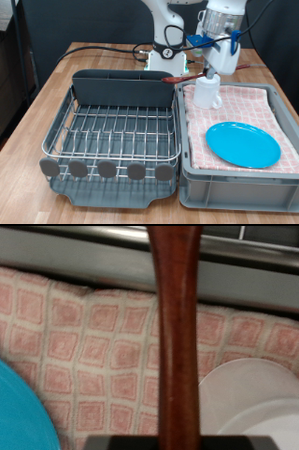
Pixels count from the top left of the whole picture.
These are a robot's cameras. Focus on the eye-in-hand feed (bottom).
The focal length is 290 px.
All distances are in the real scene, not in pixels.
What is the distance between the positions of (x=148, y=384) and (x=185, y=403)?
102mm

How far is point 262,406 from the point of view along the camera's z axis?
0.350 ft

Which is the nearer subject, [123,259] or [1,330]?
[123,259]

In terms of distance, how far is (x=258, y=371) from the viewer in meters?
0.149

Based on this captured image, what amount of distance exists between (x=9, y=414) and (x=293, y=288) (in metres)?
0.180

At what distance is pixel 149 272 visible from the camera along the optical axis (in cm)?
15.0

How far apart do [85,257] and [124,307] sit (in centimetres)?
4.1

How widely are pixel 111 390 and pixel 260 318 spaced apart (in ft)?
0.326

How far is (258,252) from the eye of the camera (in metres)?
0.145

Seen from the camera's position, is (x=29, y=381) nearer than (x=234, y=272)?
No

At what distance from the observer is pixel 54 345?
185 mm

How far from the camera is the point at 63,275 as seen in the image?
0.167 meters

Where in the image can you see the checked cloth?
(91, 346)

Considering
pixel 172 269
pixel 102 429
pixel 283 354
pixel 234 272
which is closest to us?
pixel 172 269

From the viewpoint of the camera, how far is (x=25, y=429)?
0.187 m

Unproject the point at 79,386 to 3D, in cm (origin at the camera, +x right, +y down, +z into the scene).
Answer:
(-4.5, 3.1, 18.9)

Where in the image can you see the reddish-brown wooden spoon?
[177,336]

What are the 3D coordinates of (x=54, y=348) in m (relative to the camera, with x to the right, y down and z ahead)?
(-0.060, 0.007, 0.186)

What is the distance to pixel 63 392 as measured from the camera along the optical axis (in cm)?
19.0
